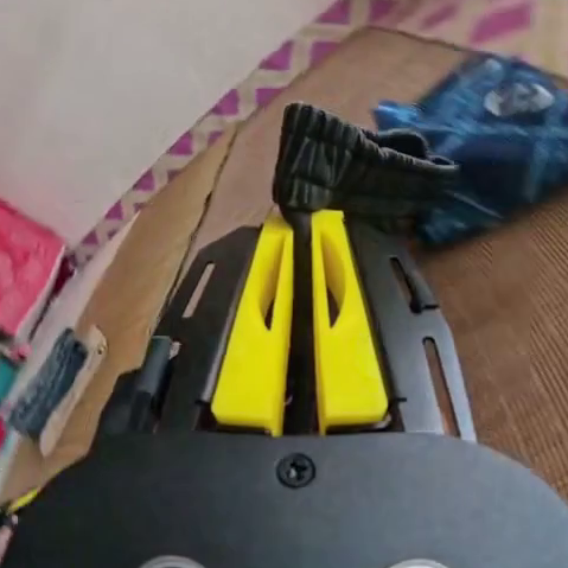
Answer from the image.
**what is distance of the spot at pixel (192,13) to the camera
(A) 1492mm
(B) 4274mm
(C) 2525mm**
A

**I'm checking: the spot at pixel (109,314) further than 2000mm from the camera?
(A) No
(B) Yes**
A

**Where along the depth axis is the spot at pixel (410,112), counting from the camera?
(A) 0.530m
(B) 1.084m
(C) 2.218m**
A

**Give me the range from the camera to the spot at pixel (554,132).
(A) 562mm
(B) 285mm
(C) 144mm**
B

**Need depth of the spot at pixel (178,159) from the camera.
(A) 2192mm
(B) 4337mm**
A

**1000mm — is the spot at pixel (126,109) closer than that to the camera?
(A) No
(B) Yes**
A

